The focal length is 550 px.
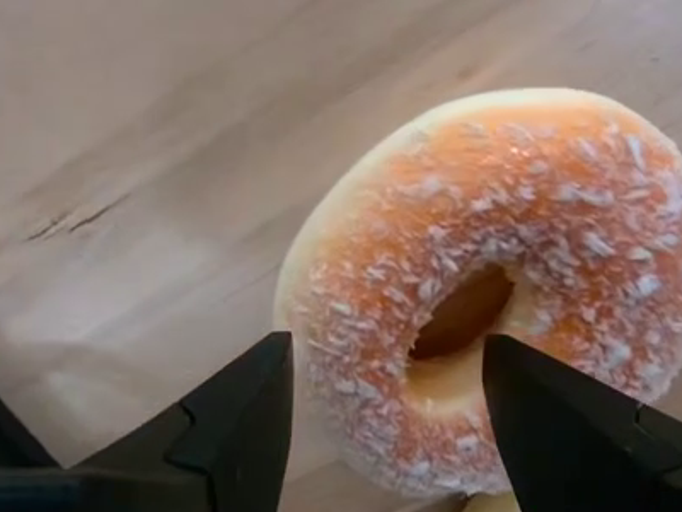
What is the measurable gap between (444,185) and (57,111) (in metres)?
0.107

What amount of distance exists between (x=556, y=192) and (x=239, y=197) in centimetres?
8.3

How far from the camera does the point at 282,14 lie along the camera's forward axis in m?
0.138

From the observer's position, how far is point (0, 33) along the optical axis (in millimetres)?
143

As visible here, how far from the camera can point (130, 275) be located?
0.527 feet

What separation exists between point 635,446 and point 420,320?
5.9cm

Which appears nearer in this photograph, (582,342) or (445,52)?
(582,342)

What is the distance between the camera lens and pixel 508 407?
0.089 meters

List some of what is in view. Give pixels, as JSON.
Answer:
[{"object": "sugared doughnut", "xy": [503, 284]}]

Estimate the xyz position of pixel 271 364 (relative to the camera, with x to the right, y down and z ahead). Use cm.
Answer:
(-1.1, 1.7, 8.9)

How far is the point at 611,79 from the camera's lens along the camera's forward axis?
13.9cm

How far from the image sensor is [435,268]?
11.4 centimetres

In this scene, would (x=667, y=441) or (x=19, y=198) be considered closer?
(x=667, y=441)

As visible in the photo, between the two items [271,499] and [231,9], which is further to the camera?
[231,9]

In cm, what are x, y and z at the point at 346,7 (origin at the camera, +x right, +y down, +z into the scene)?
(0.1, -6.1, 13.7)

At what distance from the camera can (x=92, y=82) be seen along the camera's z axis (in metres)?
0.146

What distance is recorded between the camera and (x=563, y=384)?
8.0 cm

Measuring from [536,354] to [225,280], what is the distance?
3.71 inches
